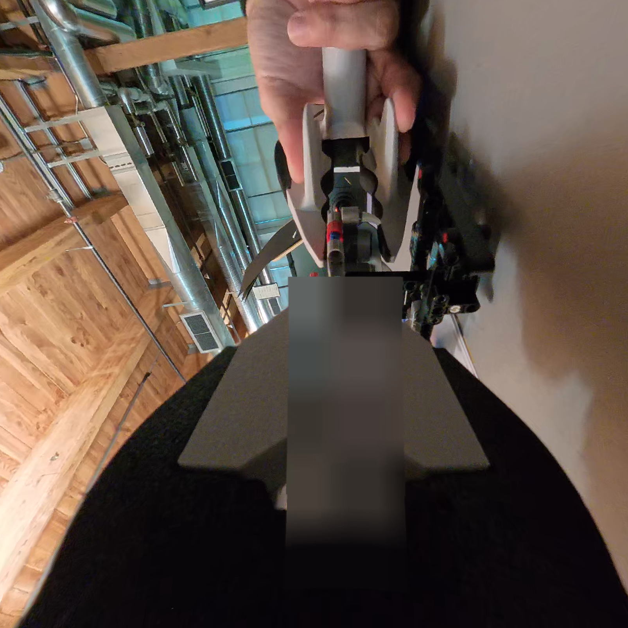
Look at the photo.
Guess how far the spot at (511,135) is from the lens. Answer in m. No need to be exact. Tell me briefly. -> Depth: 0.1 m.
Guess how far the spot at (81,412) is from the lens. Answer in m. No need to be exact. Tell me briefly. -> Depth: 2.9 m.
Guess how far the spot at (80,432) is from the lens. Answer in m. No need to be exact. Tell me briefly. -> Depth: 2.7 m.
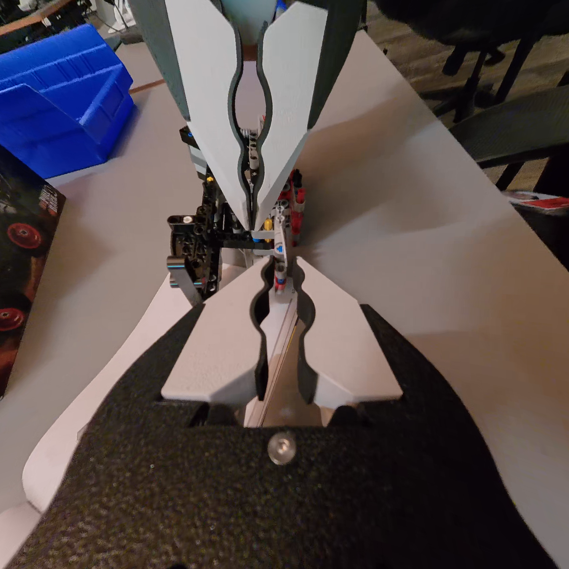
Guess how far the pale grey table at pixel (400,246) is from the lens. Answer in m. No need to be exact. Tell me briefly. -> Depth: 0.2 m.
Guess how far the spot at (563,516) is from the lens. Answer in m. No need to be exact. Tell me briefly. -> Depth: 0.1 m.
